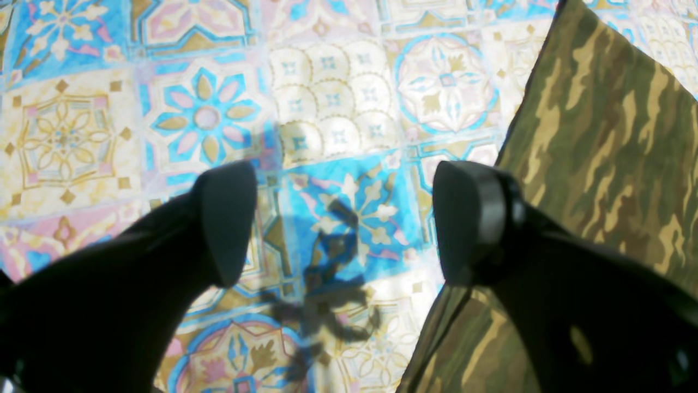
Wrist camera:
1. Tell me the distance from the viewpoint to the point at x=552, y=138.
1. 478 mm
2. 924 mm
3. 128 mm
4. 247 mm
4. 247 mm
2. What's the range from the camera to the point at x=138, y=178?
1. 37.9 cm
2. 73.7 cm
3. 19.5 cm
3. 19.5 cm
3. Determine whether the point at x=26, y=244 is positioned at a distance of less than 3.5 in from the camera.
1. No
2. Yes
1. No
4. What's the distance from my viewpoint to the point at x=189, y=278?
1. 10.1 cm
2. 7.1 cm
2. 7.1 cm
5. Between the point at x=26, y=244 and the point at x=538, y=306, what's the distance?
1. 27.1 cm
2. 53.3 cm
1. 27.1 cm
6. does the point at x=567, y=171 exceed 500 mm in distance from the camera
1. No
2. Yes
1. No
